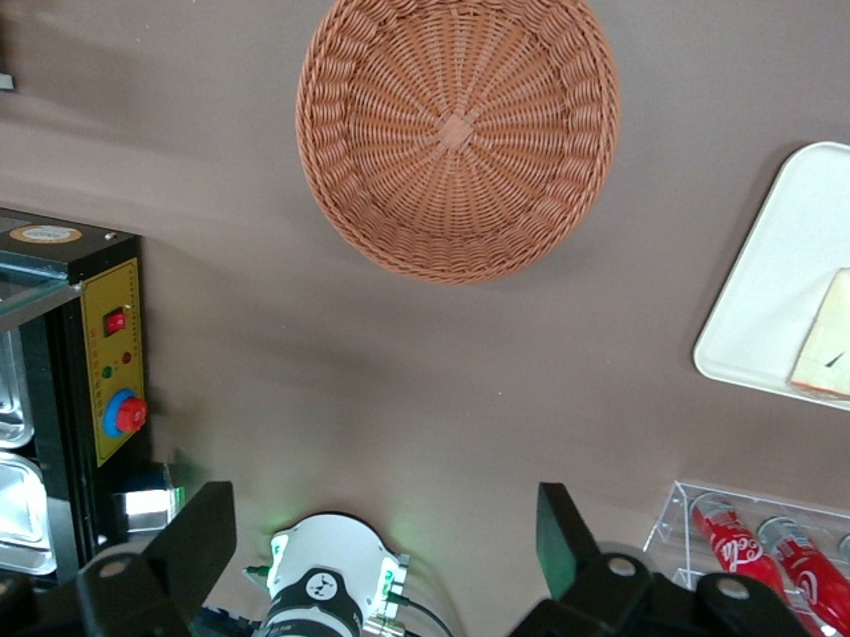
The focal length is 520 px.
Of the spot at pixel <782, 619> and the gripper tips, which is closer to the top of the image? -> The gripper tips.
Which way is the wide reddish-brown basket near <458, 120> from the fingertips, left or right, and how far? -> Right 44 millimetres.
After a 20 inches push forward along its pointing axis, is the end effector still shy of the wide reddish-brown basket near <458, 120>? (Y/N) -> N.
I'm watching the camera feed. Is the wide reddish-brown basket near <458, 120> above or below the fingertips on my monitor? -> Above.
